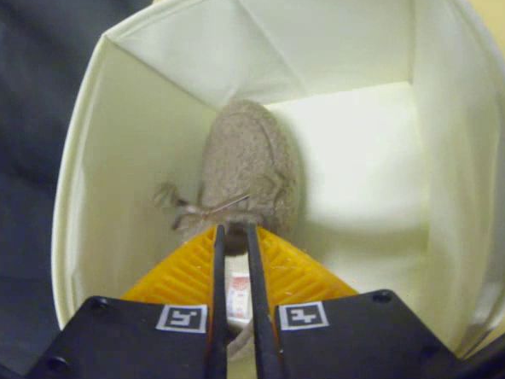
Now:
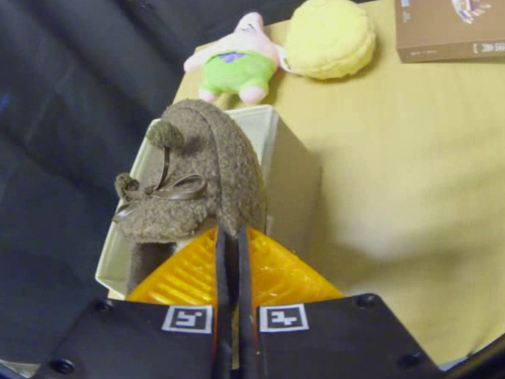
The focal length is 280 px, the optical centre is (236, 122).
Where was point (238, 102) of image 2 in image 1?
hidden
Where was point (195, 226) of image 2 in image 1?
moved
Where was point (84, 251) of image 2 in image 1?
hidden
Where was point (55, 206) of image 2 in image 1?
[12, 217]
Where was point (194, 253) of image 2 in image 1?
on the gripper
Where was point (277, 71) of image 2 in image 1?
out of view
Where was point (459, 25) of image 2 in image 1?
out of view
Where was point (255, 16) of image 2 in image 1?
out of view
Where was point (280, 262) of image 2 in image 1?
on the gripper
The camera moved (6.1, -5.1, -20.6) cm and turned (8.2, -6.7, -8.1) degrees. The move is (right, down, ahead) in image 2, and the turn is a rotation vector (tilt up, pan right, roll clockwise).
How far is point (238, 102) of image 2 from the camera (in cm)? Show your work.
Match in image 1: hidden, so can't triangulate
Depth by eye ≈ 57.0 cm
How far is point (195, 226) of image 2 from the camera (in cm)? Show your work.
Match in image 1: it moved, so can't triangulate
Depth by eye ≈ 13.3 cm
